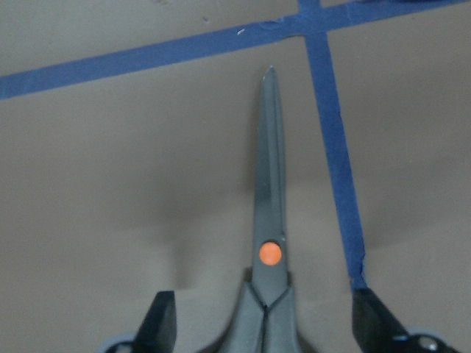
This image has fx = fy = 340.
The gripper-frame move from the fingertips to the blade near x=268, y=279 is 0.3 centimeters right, 1.1 centimeters up and 0.2 centimeters back.
